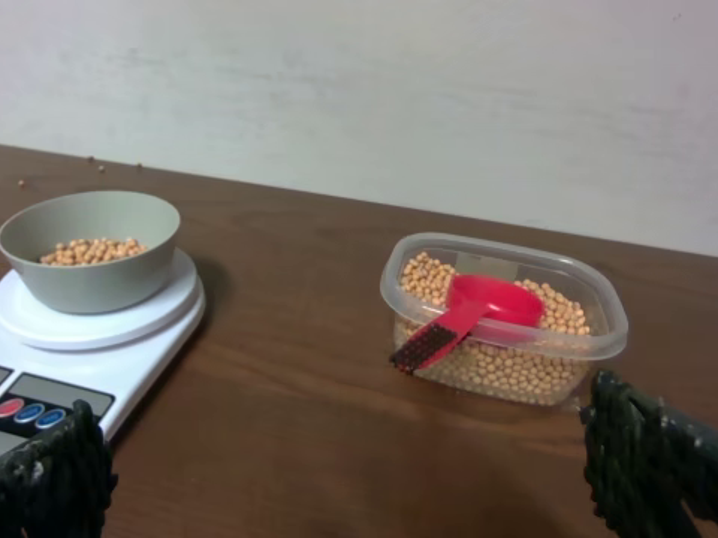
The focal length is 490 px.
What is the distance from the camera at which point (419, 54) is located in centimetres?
53.6

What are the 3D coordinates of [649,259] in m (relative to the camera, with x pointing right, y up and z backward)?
(0.331, 0.011, -0.571)

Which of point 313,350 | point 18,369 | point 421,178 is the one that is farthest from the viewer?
point 421,178

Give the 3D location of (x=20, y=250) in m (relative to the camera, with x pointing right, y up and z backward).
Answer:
(-0.240, 0.013, -0.327)

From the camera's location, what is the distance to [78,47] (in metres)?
0.594

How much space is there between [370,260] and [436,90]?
0.213 m

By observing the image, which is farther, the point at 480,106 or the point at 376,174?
the point at 376,174

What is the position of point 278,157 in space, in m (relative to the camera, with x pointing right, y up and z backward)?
(-0.104, 0.144, -0.622)

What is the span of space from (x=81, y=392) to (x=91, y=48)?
1.642 ft

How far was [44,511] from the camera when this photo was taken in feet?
0.256

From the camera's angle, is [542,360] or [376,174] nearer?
[542,360]

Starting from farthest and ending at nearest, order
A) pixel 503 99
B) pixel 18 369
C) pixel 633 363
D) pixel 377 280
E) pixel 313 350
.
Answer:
pixel 503 99 → pixel 377 280 → pixel 633 363 → pixel 313 350 → pixel 18 369

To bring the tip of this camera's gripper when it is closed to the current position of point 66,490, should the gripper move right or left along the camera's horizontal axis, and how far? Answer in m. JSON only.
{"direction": "left", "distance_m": 0.046}

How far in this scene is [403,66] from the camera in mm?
545

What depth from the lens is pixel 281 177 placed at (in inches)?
24.98

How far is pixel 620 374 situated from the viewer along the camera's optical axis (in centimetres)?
39.0

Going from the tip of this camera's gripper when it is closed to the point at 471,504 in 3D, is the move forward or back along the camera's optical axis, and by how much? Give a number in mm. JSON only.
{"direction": "forward", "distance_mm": 183}

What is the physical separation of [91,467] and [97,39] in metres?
0.655

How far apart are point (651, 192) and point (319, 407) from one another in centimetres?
46.7

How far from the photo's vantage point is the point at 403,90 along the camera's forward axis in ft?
1.828

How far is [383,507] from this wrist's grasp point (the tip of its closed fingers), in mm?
201

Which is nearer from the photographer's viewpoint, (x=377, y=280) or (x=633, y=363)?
(x=633, y=363)

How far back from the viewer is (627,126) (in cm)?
53.7

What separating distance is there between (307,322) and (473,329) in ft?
0.509

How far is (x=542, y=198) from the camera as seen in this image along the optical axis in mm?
591

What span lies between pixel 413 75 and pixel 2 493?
553 millimetres

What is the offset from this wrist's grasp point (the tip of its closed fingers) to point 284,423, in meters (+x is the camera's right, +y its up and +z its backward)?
(-0.042, -0.065, -0.216)
